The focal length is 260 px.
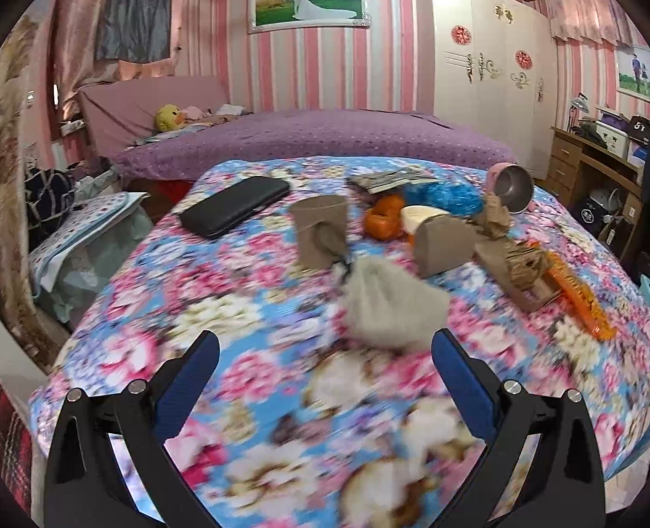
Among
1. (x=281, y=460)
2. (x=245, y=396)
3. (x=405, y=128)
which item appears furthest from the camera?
(x=405, y=128)

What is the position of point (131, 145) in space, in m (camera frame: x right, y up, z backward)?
(-1.232, 0.749, -1.191)

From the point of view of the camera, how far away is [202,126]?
61.40 inches

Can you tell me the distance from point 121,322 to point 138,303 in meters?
0.024

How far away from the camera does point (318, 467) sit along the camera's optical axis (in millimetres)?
101

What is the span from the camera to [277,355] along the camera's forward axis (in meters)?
0.144

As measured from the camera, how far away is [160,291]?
7.56 inches

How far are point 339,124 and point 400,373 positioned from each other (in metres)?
1.214

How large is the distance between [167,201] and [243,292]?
1.197 m

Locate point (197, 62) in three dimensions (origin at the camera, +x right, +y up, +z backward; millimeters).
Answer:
(-1329, 2108, -1859)

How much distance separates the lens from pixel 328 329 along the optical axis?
172 millimetres

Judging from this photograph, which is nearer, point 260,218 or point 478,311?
point 478,311

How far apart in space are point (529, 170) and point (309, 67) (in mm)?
2638

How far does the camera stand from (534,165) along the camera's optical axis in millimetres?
1994

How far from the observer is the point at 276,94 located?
242.8 centimetres

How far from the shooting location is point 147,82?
121.3 centimetres

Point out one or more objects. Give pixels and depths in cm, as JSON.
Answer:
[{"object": "grey pouch", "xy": [387, 308], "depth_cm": 15.0}, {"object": "black case", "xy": [234, 206], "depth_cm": 29.9}]

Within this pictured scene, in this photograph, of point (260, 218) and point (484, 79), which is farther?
point (484, 79)
